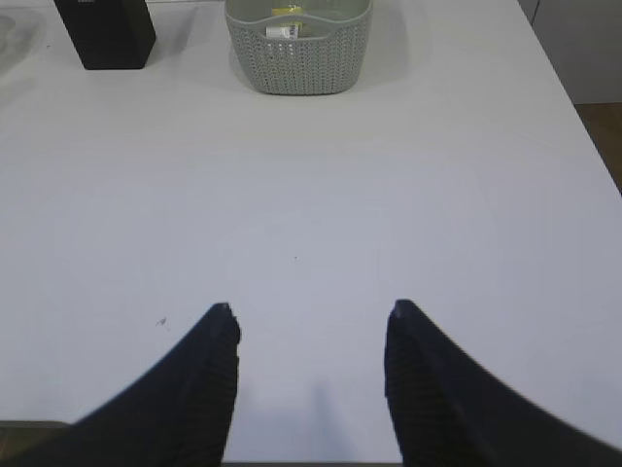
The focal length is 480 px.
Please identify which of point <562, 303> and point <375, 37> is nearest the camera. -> Point <562, 303>.
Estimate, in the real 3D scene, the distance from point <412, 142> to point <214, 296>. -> 248 mm.
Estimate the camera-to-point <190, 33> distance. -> 630 mm.
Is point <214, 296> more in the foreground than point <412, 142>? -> Yes.
